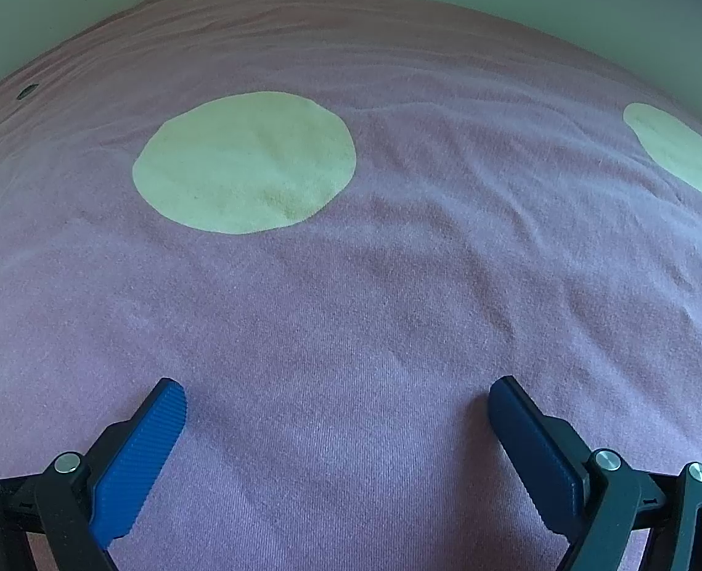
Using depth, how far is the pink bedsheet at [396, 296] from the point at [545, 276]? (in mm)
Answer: Best guess: 60 millimeters.
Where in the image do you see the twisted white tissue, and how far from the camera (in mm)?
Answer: I'd need a view that shows the twisted white tissue, and this one doesn't.
